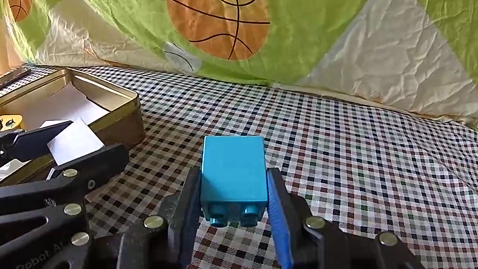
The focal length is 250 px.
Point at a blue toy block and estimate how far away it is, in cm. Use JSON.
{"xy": [234, 178], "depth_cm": 11.2}
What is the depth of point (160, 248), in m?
0.068
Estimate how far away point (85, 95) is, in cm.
32.0
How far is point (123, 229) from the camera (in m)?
0.164
